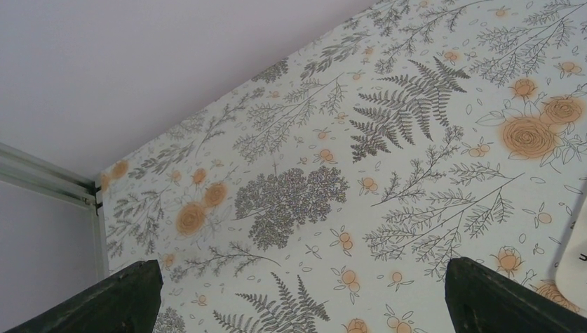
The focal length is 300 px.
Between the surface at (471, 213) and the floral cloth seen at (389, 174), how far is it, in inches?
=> Roughly 3.2 in.
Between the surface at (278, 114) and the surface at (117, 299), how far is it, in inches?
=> Roughly 13.0 in.
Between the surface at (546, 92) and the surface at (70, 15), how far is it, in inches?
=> Roughly 18.7 in.
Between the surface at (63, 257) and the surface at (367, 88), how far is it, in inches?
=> Roughly 17.5 in.
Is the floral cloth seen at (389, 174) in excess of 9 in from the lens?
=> Yes
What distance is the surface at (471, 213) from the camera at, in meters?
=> Depth: 0.268 m.
